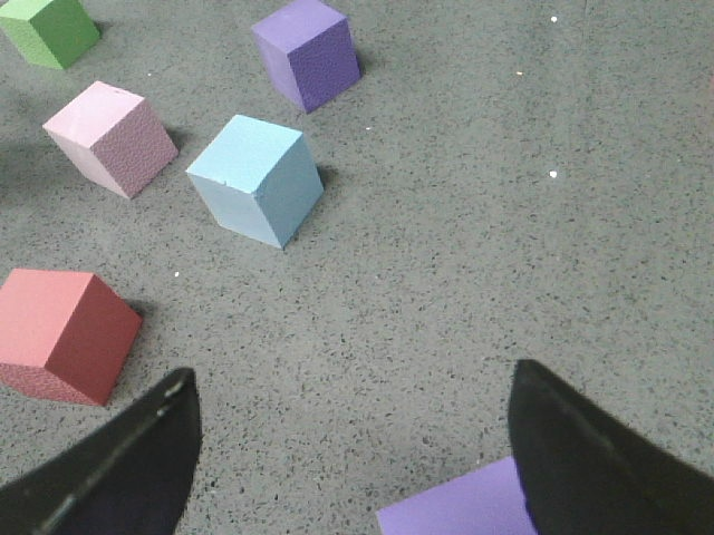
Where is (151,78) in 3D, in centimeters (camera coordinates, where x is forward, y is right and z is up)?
(54.7, -20.0, 17.4)

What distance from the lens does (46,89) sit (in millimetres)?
570

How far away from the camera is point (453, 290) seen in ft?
1.14

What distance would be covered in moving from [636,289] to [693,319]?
1.28 inches

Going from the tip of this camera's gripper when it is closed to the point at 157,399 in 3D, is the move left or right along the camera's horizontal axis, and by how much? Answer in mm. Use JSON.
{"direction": "left", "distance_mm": 37}

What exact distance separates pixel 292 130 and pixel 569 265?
0.20 metres

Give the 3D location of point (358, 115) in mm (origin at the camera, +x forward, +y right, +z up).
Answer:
(460, 4, 116)

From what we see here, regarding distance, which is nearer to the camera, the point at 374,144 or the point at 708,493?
the point at 708,493

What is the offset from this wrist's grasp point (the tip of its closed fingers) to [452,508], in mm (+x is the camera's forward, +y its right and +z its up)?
(105, 37, -70)

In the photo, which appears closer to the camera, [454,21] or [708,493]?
[708,493]

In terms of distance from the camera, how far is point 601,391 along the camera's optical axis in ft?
0.97

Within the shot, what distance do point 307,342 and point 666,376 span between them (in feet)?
0.66

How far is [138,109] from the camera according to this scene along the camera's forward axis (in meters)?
0.43

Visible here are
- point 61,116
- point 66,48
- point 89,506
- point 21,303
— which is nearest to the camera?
point 89,506

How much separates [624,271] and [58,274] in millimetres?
341

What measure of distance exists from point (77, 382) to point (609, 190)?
13.97 inches

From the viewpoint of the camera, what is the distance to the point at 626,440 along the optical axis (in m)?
0.08

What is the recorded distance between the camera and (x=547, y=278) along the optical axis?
339 mm

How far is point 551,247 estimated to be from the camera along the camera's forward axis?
13.83 inches

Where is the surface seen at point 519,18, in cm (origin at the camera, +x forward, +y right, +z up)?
(49.2, 14.7, 21.0)

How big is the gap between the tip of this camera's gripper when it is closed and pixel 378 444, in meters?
0.20

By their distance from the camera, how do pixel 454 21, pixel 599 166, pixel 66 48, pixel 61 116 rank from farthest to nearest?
1. pixel 66 48
2. pixel 454 21
3. pixel 61 116
4. pixel 599 166

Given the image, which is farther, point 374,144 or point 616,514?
point 374,144

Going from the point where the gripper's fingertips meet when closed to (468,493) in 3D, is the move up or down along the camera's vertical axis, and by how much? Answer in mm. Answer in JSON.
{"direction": "down", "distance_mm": 65}

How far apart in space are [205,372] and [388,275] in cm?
13.2

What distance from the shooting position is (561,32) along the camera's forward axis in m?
0.47

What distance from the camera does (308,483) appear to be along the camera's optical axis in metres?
0.30
